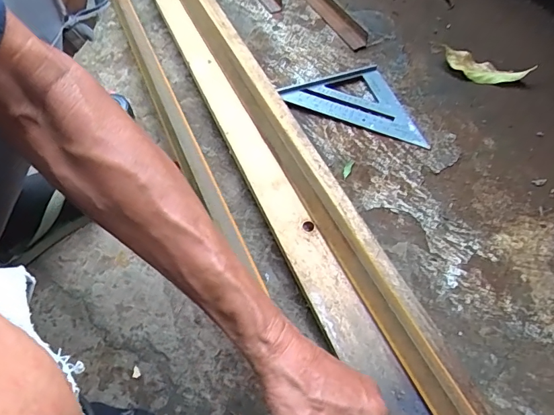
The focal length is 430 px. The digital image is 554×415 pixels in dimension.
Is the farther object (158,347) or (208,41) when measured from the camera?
(208,41)

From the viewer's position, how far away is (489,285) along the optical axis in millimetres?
492

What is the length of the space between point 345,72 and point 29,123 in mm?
534

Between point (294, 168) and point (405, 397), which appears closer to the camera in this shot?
point (405, 397)

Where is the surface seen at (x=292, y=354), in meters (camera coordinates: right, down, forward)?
(0.011, 0.099, 0.287)

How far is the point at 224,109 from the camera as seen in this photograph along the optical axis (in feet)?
2.05

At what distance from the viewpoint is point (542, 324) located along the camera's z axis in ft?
1.52

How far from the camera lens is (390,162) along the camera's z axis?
0.61m

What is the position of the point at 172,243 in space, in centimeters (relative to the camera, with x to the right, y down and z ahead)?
(-7.1, 2.4, 28.9)

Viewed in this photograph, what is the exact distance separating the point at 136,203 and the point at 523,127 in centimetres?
58.6

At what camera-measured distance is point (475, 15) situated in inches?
32.10

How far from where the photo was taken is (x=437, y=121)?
0.65 m

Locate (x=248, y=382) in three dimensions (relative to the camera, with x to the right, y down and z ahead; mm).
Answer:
(-30, 182, 444)

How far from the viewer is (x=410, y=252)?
1.718 ft

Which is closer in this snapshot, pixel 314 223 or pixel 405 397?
pixel 405 397

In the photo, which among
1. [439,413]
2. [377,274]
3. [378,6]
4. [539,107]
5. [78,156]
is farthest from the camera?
[378,6]

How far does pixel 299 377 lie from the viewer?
0.28 m

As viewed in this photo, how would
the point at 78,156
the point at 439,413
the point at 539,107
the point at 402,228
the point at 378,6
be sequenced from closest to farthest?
the point at 78,156 → the point at 439,413 → the point at 402,228 → the point at 539,107 → the point at 378,6

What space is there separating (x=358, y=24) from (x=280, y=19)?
14.8cm

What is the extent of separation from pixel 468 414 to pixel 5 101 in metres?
0.43

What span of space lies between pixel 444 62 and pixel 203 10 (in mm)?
441

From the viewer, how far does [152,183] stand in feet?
0.94

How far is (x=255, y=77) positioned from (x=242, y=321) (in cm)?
46.0
